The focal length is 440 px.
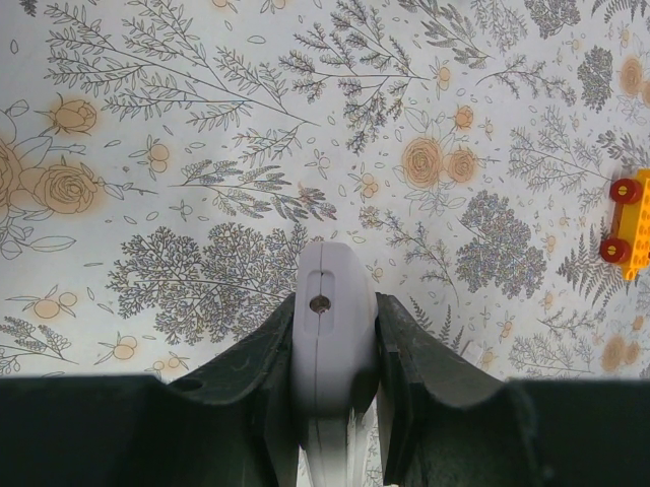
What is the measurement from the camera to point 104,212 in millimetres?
253

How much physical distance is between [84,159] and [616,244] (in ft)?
1.59

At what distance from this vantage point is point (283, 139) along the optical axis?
0.954ft

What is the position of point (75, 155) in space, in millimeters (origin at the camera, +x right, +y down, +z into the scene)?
(-134, -47, 244)

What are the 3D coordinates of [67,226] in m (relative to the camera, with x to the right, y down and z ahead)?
(-0.141, -0.009, 0.247)

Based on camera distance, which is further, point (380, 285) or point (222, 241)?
point (380, 285)

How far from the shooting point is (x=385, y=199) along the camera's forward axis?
0.33 meters

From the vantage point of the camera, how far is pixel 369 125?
1.037 ft

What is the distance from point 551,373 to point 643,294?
17.5cm

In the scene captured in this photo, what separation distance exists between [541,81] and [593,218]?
0.16 m

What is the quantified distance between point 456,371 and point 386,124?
267mm

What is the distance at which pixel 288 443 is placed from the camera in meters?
0.10

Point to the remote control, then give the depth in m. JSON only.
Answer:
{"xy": [331, 325], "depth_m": 0.102}

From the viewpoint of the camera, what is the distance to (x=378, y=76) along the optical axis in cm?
31.4

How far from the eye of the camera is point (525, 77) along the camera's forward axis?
37.5cm

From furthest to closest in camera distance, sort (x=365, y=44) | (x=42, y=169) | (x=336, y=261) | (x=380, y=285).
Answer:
1. (x=380, y=285)
2. (x=365, y=44)
3. (x=42, y=169)
4. (x=336, y=261)

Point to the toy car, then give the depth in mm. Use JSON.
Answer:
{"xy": [634, 208], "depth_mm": 438}

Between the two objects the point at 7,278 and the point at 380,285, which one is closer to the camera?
the point at 7,278

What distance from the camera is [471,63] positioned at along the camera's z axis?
0.35 metres
